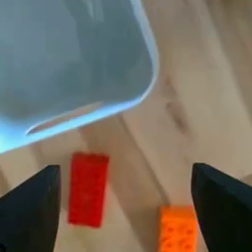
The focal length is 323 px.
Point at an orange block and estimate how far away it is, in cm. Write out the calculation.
Pixel: (178, 238)
Edge pixels: (158, 241), (197, 243)
Size in pixels = √((197 − 158)² + (243 − 241)²) = 39 px
True size ≈ 3.3 cm
Distance = focal length × true size / size in pixels = 323 × 3.3 / 39 = 27.3 cm
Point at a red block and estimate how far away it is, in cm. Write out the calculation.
Pixel: (88, 188)
Edge pixels: (86, 226), (90, 153)
Size in pixels = √((90 − 86)² + (226 − 153)²) = 73 px
True size ≈ 6.8 cm
Distance = focal length × true size / size in pixels = 323 × 6.8 / 73 = 30.1 cm
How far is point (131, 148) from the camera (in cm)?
28.0
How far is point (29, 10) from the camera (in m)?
0.251
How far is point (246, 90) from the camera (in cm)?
25.2
